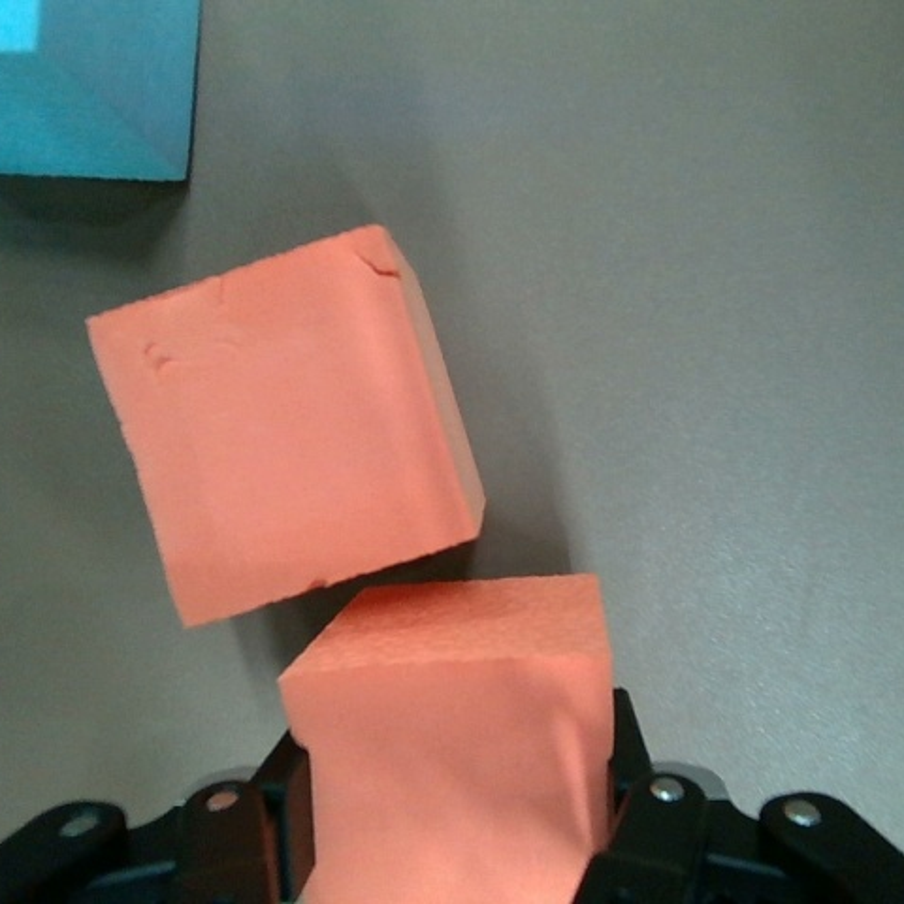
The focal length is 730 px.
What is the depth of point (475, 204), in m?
0.191
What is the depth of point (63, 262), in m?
0.192
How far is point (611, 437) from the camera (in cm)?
19.3
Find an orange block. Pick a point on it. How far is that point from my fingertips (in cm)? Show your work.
Where the fingertips would meet: at (470, 720), depth ~ 16.4 cm
Orange block: at (281, 396), depth ~ 13.4 cm
Forward = object depth - fingertip depth = 13.4 - 16.4 = -3.0 cm
Right of the fingertips ~ -3.3 cm
Down from the fingertips ~ -7.1 cm
Straight-line distance = sqrt(forward**2 + right**2 + down**2) = sqrt((-3.0)**2 + (-3.3)**2 + (-7.1)**2) = 8.4 cm
